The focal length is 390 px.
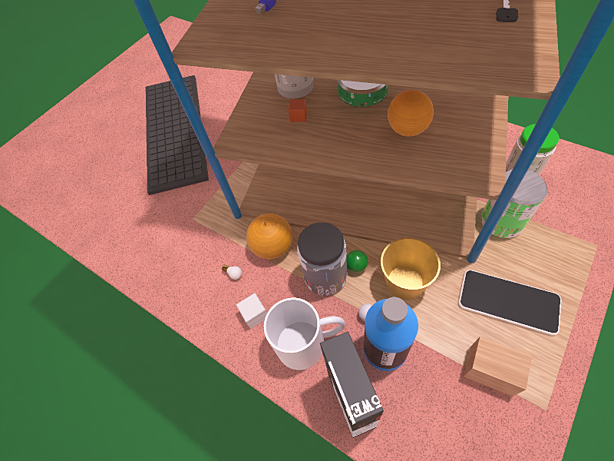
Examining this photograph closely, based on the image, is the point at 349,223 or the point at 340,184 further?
the point at 340,184

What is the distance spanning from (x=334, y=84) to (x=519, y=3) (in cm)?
30.3

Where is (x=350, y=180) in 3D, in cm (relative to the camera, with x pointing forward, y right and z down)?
(79.4, 8.7, -10.0)

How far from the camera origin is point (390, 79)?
16.84 inches

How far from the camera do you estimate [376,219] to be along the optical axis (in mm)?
740

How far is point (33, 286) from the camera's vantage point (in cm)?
182.2

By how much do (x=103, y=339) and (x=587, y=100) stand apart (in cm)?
262.7

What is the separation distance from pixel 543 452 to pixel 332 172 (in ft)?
1.573

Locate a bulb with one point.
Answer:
(232, 271)

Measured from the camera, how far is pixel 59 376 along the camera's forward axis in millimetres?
1586

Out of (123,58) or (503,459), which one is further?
(123,58)

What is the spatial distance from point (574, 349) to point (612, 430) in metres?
1.044

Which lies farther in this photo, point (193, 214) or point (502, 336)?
point (193, 214)

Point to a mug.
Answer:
[297, 332]

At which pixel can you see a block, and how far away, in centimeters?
(252, 310), 64.0 centimeters

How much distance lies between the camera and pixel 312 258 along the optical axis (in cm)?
57.6

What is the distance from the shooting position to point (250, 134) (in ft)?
2.130

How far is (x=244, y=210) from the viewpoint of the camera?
0.782m

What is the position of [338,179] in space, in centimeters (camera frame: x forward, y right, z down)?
(79.9, 6.5, -10.4)

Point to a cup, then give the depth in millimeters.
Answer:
(409, 266), 685 millimeters

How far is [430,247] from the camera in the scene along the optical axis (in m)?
0.622
